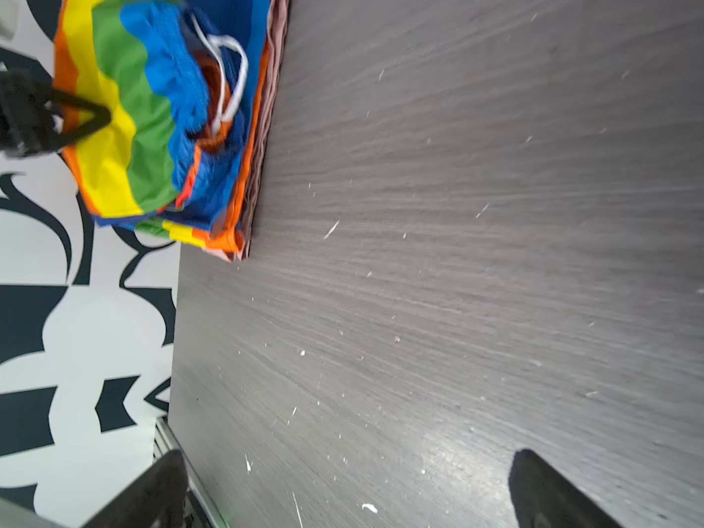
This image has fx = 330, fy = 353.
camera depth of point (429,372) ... 218 mm
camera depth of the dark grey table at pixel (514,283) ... 182 mm
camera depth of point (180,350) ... 601 mm
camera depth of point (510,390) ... 180 mm
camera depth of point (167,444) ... 613 mm
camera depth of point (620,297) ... 148 mm
